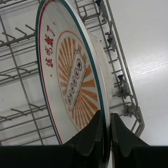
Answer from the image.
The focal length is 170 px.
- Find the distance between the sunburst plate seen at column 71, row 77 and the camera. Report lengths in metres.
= 0.204
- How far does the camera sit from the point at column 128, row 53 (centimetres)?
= 46.8
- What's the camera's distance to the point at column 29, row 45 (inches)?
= 19.8
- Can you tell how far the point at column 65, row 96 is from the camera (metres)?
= 0.241
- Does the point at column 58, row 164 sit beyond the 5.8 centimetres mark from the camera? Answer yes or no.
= no
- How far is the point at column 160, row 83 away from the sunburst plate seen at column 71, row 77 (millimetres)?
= 339
